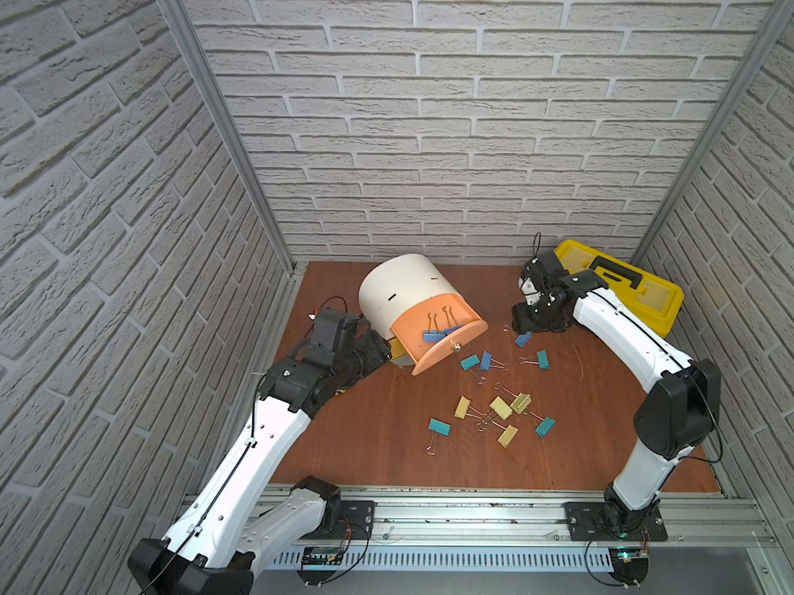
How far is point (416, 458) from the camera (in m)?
0.842
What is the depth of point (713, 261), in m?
0.898
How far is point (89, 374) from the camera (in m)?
0.556
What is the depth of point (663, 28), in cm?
74.4
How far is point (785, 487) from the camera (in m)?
0.714
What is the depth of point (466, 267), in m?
1.244
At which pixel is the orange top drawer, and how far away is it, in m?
(410, 330), 0.843 m
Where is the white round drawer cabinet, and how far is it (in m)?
(399, 282), 0.903 m
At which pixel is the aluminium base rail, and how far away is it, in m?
(472, 517), 0.773 m
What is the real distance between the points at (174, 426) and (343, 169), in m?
0.732
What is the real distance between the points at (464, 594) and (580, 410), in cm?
47.7
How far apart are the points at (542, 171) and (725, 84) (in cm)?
43.3
